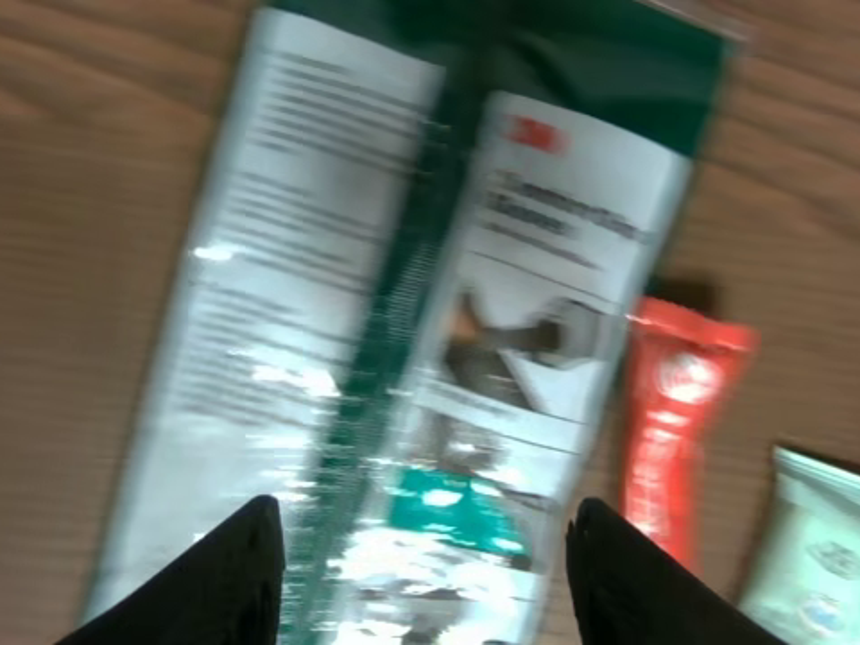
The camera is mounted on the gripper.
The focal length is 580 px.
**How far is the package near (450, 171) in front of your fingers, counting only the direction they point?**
11.0 centimeters

